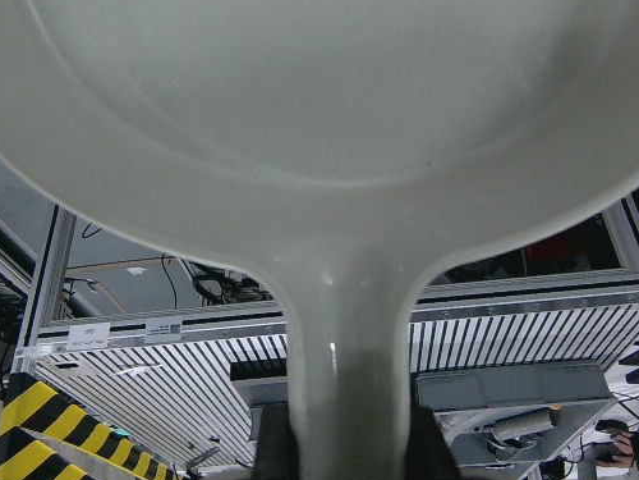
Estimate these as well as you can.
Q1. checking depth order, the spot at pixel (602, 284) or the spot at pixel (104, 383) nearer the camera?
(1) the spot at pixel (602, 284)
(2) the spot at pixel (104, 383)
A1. (1)

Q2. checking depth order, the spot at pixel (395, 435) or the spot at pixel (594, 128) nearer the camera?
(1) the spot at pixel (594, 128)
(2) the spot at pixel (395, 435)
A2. (2)

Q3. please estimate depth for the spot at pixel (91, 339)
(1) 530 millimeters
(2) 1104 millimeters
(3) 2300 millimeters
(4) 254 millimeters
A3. (2)

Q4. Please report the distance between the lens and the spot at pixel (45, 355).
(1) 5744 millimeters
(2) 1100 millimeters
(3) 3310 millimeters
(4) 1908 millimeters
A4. (2)

